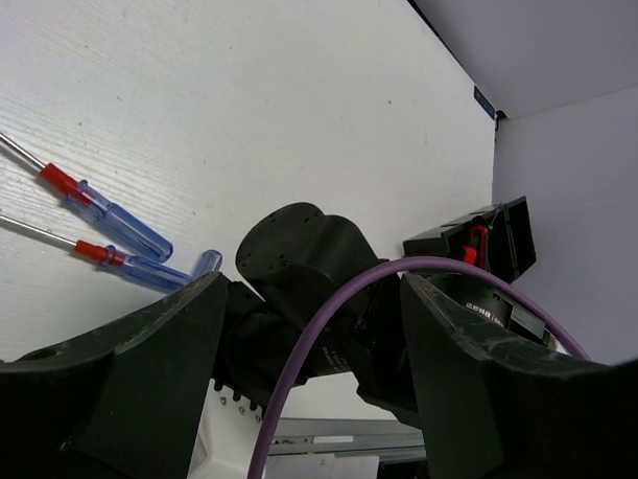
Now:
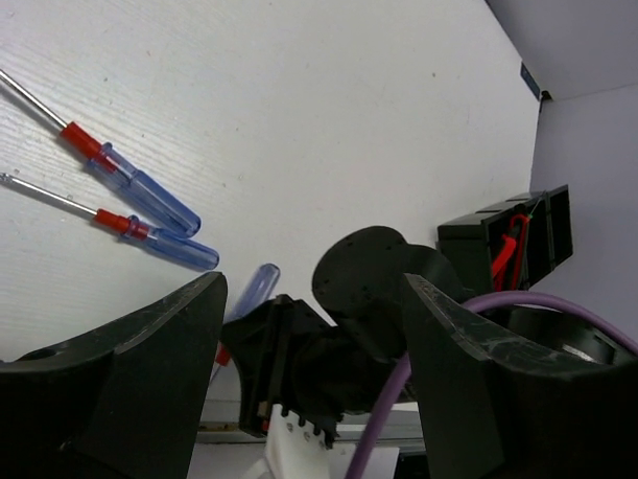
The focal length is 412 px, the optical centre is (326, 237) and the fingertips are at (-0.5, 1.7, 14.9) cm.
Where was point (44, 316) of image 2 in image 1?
[25, 342]
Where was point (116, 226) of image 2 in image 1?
[94, 255]
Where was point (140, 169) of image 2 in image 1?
[114, 203]
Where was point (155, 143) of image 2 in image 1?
[127, 178]
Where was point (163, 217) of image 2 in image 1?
[137, 245]
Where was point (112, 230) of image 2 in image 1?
[90, 260]
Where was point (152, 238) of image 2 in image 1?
[129, 266]
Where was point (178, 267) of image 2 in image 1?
[153, 291]
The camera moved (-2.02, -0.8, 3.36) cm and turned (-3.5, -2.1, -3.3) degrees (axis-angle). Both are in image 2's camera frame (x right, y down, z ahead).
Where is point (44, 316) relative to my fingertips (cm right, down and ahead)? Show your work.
In image 1: (25, 342)
Lens distortion: small
Corrected for the turn = (25, 342) rotated by (3.5, 2.1, 3.3) degrees = (46, 297)
Disparity in y = 297 - 316 = -19 px
Pixels from centre = 297 - 237 = 60 px
Depth = (focal length × move down - pixels from centre × move ahead) / disparity = (412 × (-0.8) - 60 × 3.36) / (-19) = (-329.6 - 201.6) / (-19) = -531.2 / (-19) = 28.0 cm
Right of the camera ≈ -19.5 cm
Down from the camera ≈ 5.5 cm
From the fingertips = (right, down, depth) - fingertips = (-19.5, 5.5, 28.0) - (-0.5, 1.7, 14.9) = (-19.0, 3.8, 13.1) cm
Is that point where the fingertips would close? no
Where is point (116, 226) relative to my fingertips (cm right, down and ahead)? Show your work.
In image 1: (94, 255)
Lens distortion: small
Corrected for the turn = (94, 255) rotated by (3.5, 2.1, 3.3) degrees = (114, 217)
Disparity in y = 217 - 226 = -9 px, too small to triangulate
Depth by eye ≈ 30.3 cm
Right of the camera ≈ -15.6 cm
Down from the camera ≈ -0.8 cm
From the fingertips = (right, down, depth) - fingertips = (-15.6, -0.8, 30.3) - (-0.5, 1.7, 14.9) = (-15.1, -2.5, 15.4) cm
Is that point where the fingertips would close? no
